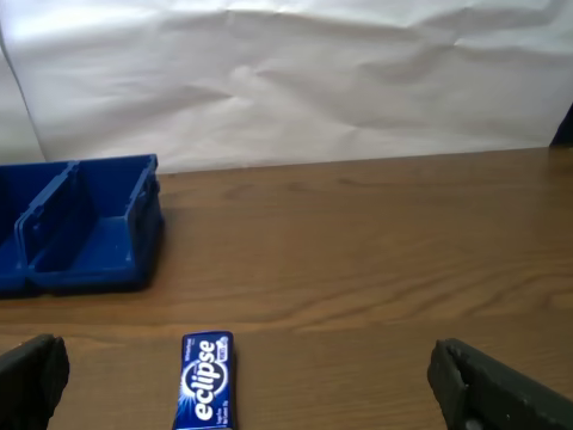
Question: Is it the bench at pixel (410, 263) or the blue pack at pixel (205, 380) that's farther from the camera? Return JSON.
Answer: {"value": "bench"}

Question: What's the depth to the spot at (130, 392) in millimeters? Return JSON.
Answer: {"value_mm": 272}

Question: Camera distance of the spot at (141, 195) in millimeters? Return JSON.
Answer: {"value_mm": 376}

Question: What's the camera-distance offset of the spot at (349, 36) beyond the spot at (524, 237) in millimeters? Return JSON.
Answer: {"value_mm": 87}

